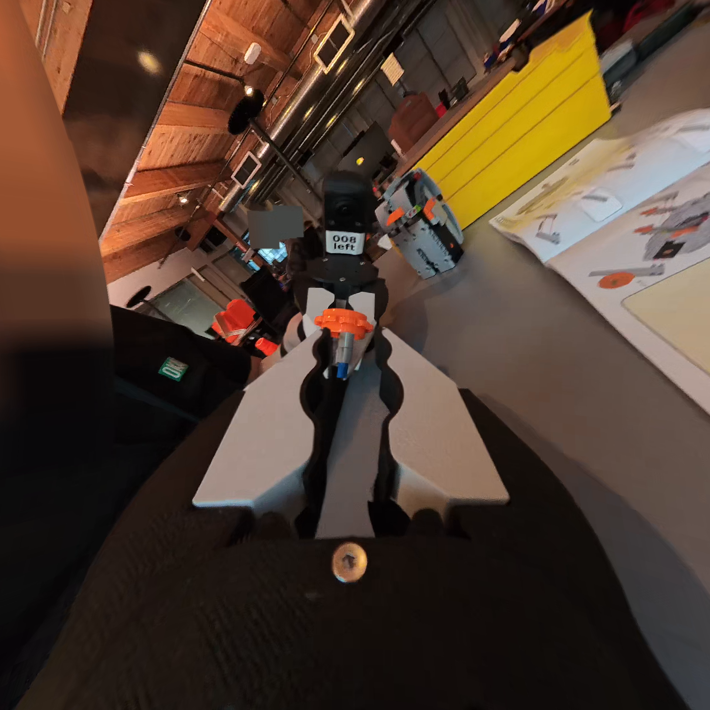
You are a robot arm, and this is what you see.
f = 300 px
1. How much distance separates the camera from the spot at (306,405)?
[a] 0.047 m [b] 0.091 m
b
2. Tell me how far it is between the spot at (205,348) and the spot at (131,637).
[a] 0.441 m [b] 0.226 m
a
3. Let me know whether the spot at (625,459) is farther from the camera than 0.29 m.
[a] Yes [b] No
b
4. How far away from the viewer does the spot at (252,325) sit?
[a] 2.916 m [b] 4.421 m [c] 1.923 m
a
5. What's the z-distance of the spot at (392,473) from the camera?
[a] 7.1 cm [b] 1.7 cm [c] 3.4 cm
a
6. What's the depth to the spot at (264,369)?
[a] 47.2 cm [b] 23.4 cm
a
